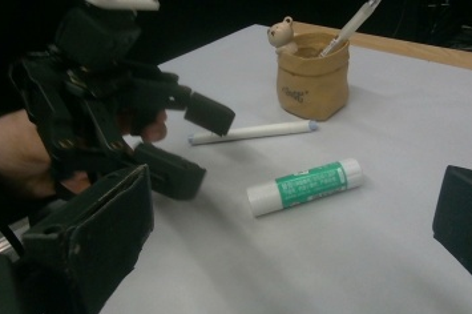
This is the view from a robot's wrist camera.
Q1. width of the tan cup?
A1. ~0.074 m.

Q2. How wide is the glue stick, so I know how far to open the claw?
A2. ~0.024 m.

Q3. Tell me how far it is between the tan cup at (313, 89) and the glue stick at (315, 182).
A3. ~0.118 m.

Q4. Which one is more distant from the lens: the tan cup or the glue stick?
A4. The tan cup.

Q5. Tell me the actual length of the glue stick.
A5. ~0.093 m.

